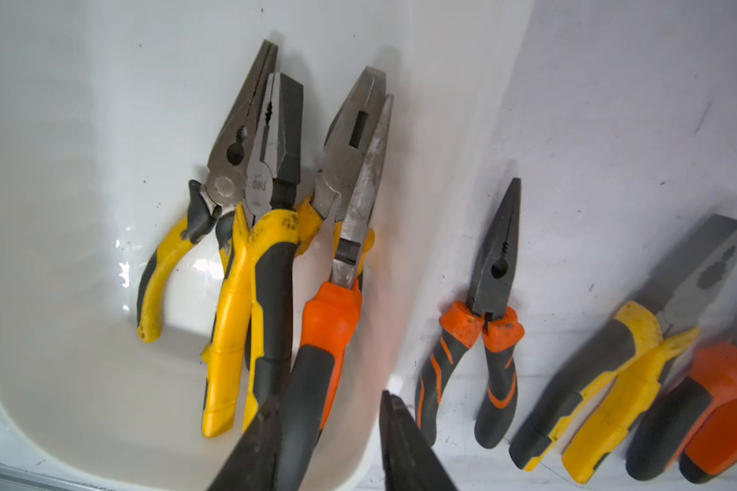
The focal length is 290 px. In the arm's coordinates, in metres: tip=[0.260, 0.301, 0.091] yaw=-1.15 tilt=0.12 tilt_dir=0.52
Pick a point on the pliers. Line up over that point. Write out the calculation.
Pliers: pixel (628, 353)
Going straight down, the gripper lands at: (334, 378)
Gap right in the image ≈ 0.160 m
Gap up in the image ≈ -0.025 m (measured parallel to the ground, though from here the point appears above the landing spot)
Image right, in the arm's axes = (cos(yaw), sin(yaw)) = (cos(-1.15), sin(-1.15)) = (0.408, -0.913)
Image up, in the arm's axes = (-sin(yaw), cos(yaw)) = (0.913, 0.408)
Move = gap right × image right + gap up × image up = 0.160 × (0.408, -0.913) + (-0.025) × (0.913, 0.408) = (0.042, -0.156) m
Goal = tip + move = (0.260, 0.301) + (0.042, -0.156) = (0.302, 0.145) m
Length of the move = √(0.042² + (-0.156)²) = 0.162 m
Lined up to begin with (within 0.02 m)? 0.162 ≥ 0.02, so no
